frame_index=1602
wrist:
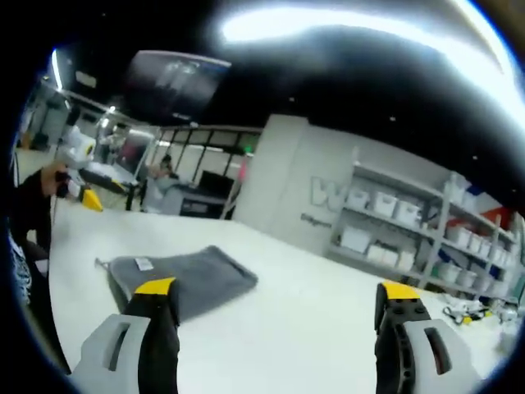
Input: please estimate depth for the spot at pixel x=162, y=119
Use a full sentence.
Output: From the lens, the spot at pixel x=162, y=119 is about 0.57 m away.
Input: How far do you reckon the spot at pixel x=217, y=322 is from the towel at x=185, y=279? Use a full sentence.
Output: Going straight from the spot at pixel x=217, y=322 to the towel at x=185, y=279 covers 0.11 m.
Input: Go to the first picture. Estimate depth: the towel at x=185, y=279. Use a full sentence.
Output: The towel at x=185, y=279 is at a depth of 0.30 m.
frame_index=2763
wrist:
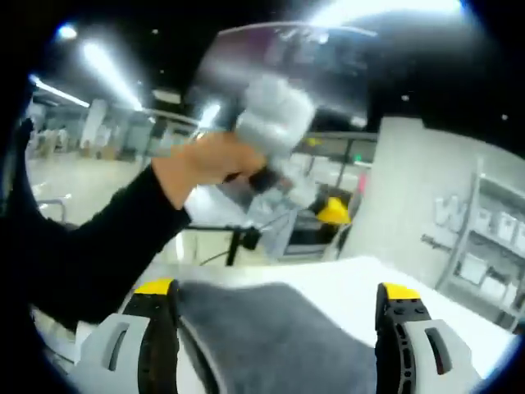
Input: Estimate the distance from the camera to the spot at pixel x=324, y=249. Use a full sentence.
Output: The range from the camera to the spot at pixel x=324, y=249 is 2.67 m.
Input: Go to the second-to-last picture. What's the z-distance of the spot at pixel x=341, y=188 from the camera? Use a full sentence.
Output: The scene depth at the spot at pixel x=341, y=188 is 2.69 m.
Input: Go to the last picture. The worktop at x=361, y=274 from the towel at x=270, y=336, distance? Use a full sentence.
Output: Taking depth into account, the worktop at x=361, y=274 and the towel at x=270, y=336 are 0.51 m apart.
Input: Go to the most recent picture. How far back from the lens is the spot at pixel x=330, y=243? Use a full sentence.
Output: The distance from the camera to the spot at pixel x=330, y=243 comes out to 2.64 m.
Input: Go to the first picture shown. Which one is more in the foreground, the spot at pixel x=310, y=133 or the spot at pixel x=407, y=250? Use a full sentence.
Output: Between the spot at pixel x=310, y=133 and the spot at pixel x=407, y=250, the one that comes first in depth is the spot at pixel x=407, y=250.
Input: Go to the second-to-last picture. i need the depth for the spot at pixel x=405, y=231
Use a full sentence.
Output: The camera is separated from the spot at pixel x=405, y=231 by 2.20 m.
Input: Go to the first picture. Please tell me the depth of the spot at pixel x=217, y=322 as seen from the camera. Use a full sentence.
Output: The estimated depth of the spot at pixel x=217, y=322 from the camera is 0.25 m.
